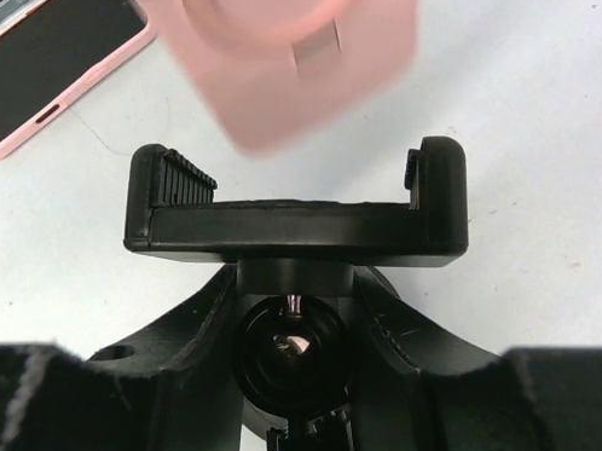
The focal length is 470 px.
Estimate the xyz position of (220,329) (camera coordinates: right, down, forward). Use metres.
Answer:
(-0.015, 0.020, 0.091)

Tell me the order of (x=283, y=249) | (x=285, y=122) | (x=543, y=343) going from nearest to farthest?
(x=283, y=249)
(x=543, y=343)
(x=285, y=122)

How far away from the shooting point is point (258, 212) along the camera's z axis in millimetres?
102

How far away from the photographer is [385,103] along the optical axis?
30.2cm

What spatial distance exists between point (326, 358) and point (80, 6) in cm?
32.8

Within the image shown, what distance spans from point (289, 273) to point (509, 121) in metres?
0.242

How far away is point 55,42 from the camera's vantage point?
31.8 cm

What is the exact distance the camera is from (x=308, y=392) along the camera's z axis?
103mm

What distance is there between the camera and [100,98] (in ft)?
1.046

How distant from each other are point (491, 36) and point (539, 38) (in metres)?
0.031

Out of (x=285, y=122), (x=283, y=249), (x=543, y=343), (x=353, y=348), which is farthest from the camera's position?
(x=285, y=122)

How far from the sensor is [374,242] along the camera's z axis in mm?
99

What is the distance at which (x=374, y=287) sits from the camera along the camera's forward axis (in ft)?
0.372

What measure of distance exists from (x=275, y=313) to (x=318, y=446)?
3.2 centimetres

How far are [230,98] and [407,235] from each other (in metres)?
0.240

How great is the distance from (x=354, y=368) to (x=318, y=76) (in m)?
0.272

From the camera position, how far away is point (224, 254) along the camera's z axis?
0.107 metres

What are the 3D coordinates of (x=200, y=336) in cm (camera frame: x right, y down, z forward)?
(-1.8, 2.0, 8.4)

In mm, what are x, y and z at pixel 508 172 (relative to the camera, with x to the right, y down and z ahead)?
(126, -32, 287)

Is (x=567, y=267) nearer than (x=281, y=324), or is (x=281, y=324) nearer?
(x=281, y=324)

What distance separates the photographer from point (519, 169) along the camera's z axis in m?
0.287

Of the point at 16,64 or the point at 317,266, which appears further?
the point at 16,64
